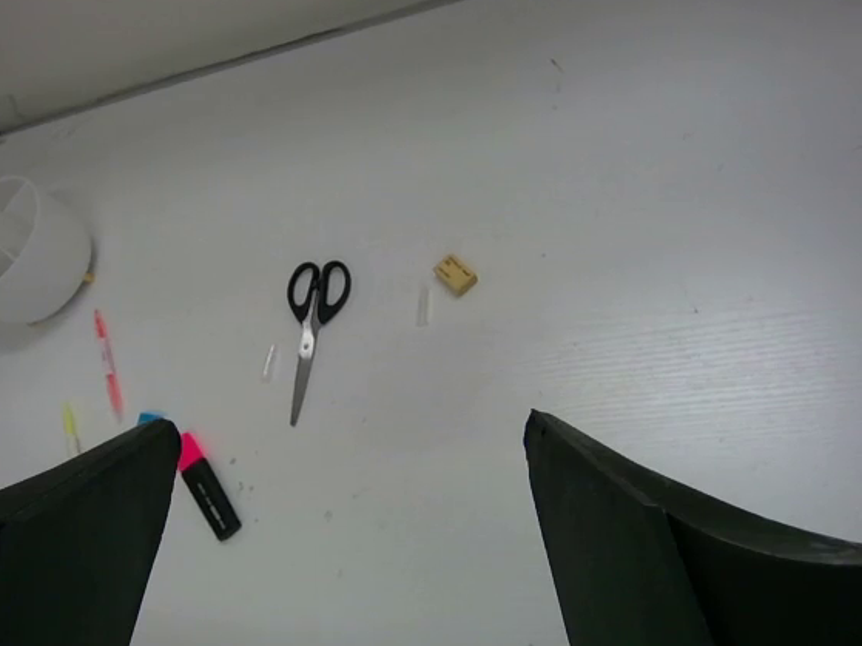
The scissors lies at roughly 57 cm from the camera.
The left/right gap between the gripper fingers and the scissors measures 5 cm left.
